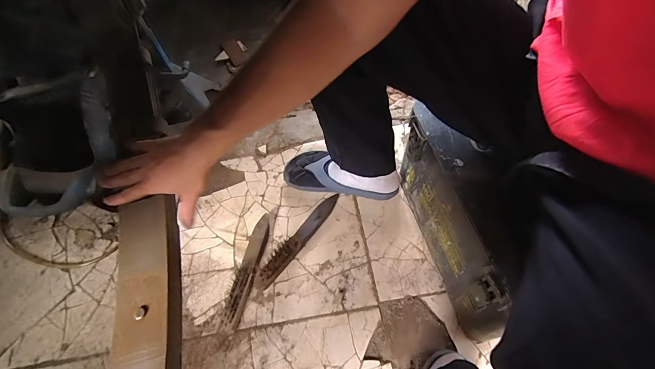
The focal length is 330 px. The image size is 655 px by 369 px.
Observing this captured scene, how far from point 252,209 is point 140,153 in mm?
296

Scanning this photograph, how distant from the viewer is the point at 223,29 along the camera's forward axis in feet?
3.41

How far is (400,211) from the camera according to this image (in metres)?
0.68

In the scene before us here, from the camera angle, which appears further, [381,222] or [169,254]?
[381,222]

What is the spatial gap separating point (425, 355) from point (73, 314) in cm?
63.6

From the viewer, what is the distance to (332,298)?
1.975 feet

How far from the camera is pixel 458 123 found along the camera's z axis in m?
0.44

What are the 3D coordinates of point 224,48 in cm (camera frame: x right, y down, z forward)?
(-29.3, -38.6, 92.9)

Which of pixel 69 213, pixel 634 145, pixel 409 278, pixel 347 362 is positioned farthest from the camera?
pixel 69 213

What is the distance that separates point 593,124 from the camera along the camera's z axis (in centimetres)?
27.3

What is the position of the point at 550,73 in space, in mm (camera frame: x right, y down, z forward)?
(216, -107, 316)

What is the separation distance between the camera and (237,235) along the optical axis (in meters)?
0.68

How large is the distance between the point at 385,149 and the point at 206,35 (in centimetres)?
77.7

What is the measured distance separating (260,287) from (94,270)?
0.33 metres

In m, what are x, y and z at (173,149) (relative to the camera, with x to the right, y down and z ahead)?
(-0.185, -0.042, 0.391)

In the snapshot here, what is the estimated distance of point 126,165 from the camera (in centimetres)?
43.8

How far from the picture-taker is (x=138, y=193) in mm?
422

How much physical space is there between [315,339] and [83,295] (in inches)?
17.61

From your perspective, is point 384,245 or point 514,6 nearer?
point 514,6

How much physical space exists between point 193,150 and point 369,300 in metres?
0.41

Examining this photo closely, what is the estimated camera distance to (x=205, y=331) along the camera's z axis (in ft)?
1.92

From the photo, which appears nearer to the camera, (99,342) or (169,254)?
(169,254)

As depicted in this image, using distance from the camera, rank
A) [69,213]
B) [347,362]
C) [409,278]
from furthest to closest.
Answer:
[69,213]
[409,278]
[347,362]
